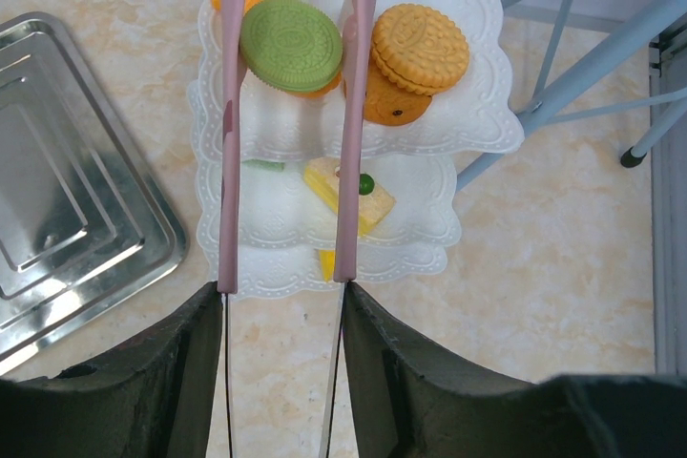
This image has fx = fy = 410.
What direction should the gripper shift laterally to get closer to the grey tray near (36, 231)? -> left
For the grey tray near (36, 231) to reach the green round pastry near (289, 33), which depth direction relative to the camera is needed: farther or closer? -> closer
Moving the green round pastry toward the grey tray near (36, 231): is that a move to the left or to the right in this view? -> left
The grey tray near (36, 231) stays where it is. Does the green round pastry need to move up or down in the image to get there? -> down
